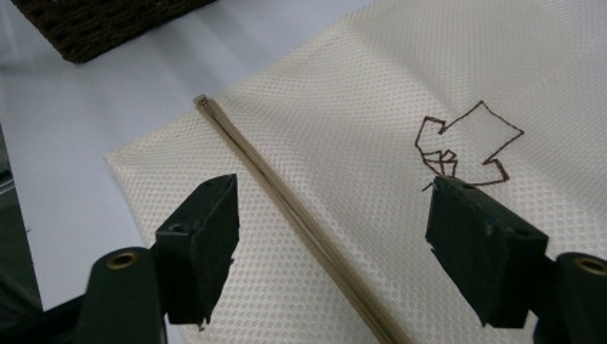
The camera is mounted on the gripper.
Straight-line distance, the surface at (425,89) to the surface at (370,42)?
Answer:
6.6 cm
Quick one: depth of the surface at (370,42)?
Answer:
25.4 cm
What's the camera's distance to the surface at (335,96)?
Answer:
23.1 cm
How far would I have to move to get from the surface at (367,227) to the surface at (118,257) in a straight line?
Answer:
13.6 cm
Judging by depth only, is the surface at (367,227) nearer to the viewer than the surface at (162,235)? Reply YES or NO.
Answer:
NO
